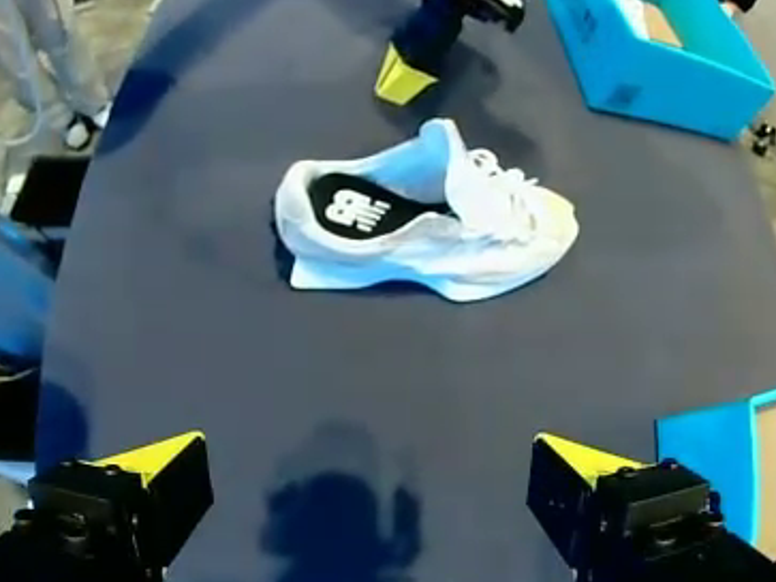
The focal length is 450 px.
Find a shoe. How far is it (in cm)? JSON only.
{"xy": [486, 212], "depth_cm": 34.8}
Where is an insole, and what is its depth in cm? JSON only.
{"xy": [353, 206], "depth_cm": 38.4}
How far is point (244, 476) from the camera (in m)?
0.361
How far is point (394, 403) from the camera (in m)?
0.391
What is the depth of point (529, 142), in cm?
50.5
